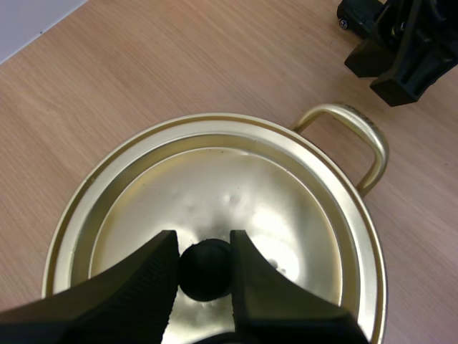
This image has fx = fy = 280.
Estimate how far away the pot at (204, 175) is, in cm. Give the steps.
Actual size: about 15.6 cm
Edge pixels: (81, 185), (373, 226)
Apparent size = sqrt((373 - 81)^2 + (226 - 185)^2) = 295 px
Distance = focal length * actual size / apparent size = 280 * 15.6 / 295 = 14.8 cm
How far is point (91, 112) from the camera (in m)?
0.249
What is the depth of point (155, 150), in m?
0.156
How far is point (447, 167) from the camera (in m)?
0.221
